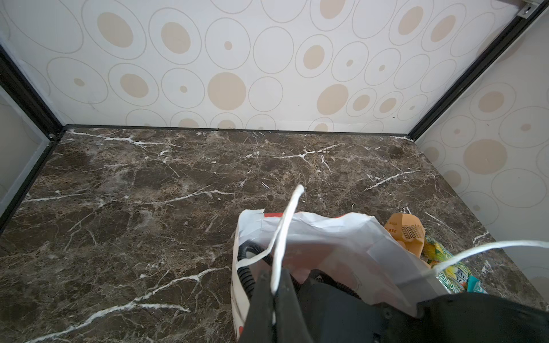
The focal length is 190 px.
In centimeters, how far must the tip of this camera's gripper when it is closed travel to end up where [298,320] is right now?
3.2

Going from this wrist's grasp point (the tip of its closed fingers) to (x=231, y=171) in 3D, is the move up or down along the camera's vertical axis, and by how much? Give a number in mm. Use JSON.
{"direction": "up", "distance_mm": 52}

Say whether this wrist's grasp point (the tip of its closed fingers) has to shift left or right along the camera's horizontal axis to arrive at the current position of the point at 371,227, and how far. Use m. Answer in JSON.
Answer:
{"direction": "right", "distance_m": 0.120}

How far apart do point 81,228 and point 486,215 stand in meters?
1.066

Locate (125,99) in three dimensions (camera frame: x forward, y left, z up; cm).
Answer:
(49.2, 37.7, 17.4)

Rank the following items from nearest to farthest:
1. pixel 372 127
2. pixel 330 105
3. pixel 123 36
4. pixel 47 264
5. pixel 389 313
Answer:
pixel 389 313
pixel 47 264
pixel 123 36
pixel 330 105
pixel 372 127

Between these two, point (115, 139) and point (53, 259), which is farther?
point (115, 139)

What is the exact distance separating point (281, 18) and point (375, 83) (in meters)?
0.356

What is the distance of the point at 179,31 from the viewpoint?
1.357 feet

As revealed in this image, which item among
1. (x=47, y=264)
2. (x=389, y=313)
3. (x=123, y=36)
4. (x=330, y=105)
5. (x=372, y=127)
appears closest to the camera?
(x=389, y=313)

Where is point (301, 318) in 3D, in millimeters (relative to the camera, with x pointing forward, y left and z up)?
(65, -10, -46)

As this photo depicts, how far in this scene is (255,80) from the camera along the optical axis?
0.528 meters

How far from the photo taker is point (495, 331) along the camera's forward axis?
3.87 inches

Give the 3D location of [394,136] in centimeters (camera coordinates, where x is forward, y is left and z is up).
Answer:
(75.7, -48.2, 13.0)

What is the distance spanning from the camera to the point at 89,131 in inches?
18.96

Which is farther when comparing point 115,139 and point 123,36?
point 115,139

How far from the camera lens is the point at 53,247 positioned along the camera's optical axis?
1.080 feet

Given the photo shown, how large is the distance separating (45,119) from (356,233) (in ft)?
2.346

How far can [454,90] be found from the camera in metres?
0.664

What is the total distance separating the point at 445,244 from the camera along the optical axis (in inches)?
19.48

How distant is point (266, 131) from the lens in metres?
0.625

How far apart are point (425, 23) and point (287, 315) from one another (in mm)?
712

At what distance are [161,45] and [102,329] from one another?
0.502 meters

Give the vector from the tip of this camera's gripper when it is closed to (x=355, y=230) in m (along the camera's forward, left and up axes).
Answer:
(0.153, -0.109, -0.020)

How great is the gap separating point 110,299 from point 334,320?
358 millimetres

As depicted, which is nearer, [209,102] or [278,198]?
[278,198]

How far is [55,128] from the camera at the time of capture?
48.2 cm
